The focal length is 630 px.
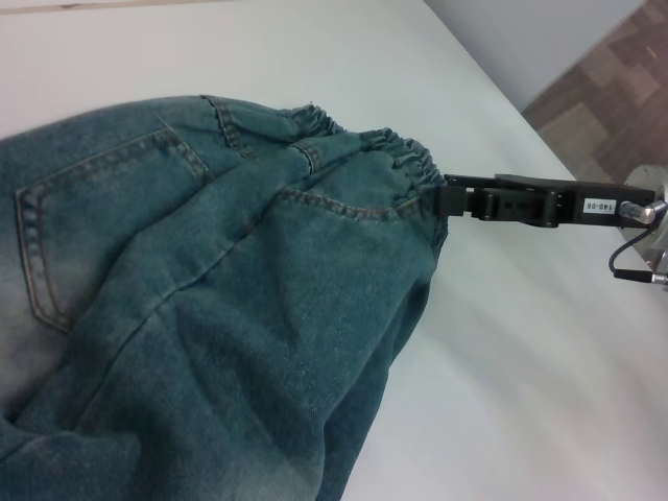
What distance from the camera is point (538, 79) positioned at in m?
0.712

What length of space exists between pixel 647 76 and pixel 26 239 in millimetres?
3262

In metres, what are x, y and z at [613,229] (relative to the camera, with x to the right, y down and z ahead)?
(0.311, -0.028, 0.698)

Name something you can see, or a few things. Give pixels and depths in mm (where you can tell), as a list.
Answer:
- brown floor [611, 74]: 2662 mm
- puckered band [385, 157]
- back pocket [94, 219]: 313 mm

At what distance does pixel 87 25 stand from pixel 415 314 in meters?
0.273

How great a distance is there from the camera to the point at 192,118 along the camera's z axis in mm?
385

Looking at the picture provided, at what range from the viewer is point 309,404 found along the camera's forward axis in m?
0.269

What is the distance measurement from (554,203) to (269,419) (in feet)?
0.687

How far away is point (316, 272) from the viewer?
0.317m

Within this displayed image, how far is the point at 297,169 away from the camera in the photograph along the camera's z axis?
14.59 inches

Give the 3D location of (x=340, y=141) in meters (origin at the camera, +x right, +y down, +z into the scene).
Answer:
(0.008, -0.072, 0.403)

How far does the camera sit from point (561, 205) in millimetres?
371

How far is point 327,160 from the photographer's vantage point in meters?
0.385

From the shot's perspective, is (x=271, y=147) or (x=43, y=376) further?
(x=271, y=147)

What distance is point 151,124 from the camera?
365 mm

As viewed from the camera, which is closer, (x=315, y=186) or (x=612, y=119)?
(x=315, y=186)

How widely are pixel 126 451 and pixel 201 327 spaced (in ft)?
0.200

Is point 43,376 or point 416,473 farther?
point 416,473
